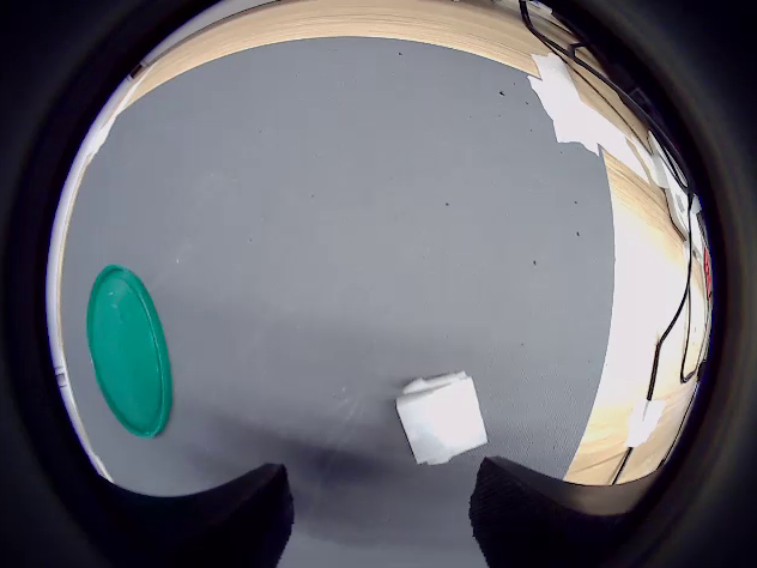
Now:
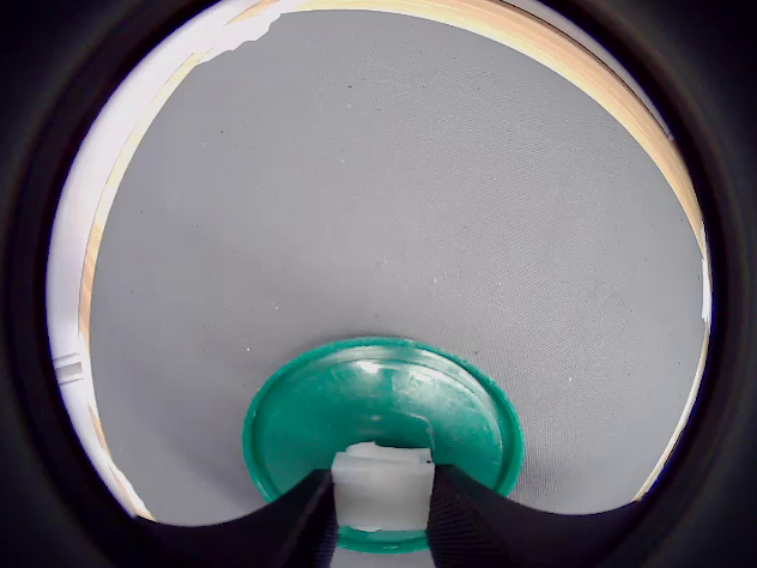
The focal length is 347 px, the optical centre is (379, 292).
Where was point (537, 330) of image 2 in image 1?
[153, 236]
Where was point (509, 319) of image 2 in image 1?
[141, 237]
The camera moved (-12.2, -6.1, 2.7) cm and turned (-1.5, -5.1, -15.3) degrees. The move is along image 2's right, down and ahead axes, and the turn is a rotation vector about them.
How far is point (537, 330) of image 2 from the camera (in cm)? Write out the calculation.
Match in image 1: (153, 236)
Lens distortion: too large to triangulate
Depth by eye ≈ 8.7 cm
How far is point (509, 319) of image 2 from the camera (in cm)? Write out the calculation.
Match in image 1: (141, 237)
Lens distortion: too large to triangulate
Depth by eye ≈ 8.8 cm
